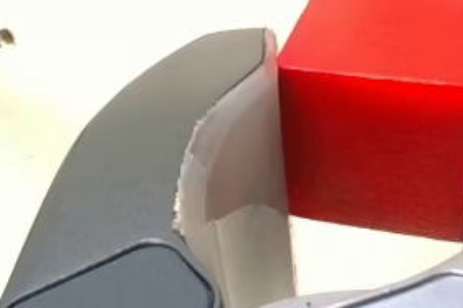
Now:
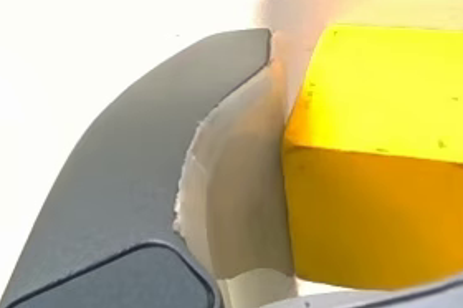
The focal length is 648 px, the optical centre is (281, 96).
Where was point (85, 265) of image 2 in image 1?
on the gripper
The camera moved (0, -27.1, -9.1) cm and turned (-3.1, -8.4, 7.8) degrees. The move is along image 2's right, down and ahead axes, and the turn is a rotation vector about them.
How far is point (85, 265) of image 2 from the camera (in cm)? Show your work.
Same point in image 1: it moves with the camera, so can't triangulate
Estimated depth: about 7.3 cm
